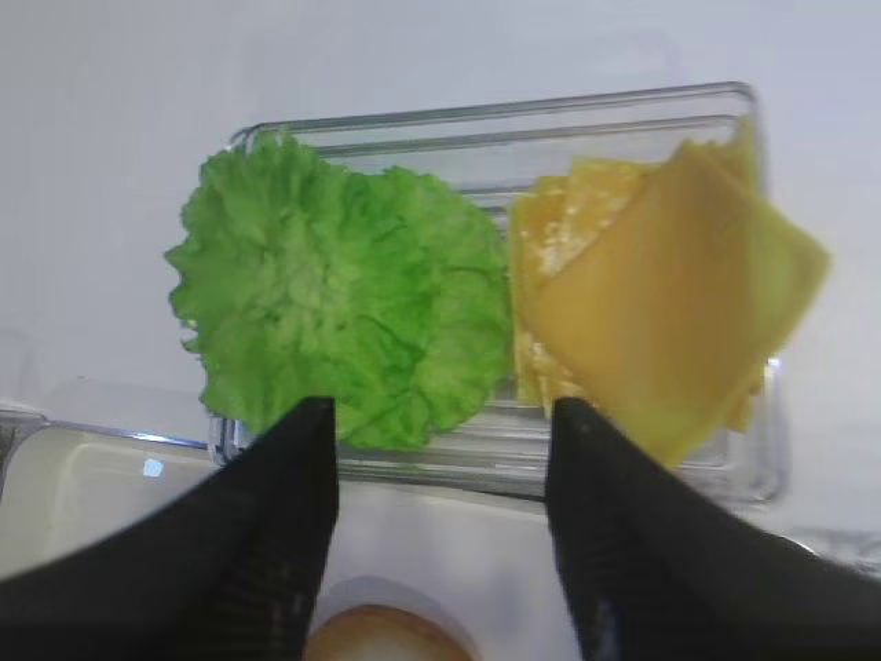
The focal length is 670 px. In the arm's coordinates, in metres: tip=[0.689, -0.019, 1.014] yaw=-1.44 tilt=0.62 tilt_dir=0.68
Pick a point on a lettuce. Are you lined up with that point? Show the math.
Lettuce: at (346, 327)
Going straight down, the gripper lands at: (581, 422)
Error right in the picture ~ -0.083 m
Error up in the picture ~ 0.037 m
Picture right, in the arm's axes = (cos(yaw), sin(yaw)) = (cos(-1.44), sin(-1.44)) = (0.130, -0.991)
Picture up, in the arm's axes = (-sin(yaw), cos(yaw)) = (0.991, 0.130)
Move = error right * picture right + error up * picture up = -0.083 * (0.130, -0.991) + 0.037 * (0.991, 0.130) = (0.026, 0.087) m
Goal = tip + move = (0.689, -0.019) + (0.026, 0.087) = (0.715, 0.068) m
Distance to move = sqrt(0.026**2 + 0.087**2) = 0.091 m
Lined up (within 0.02 m)? 0.091 >= 0.02, so no
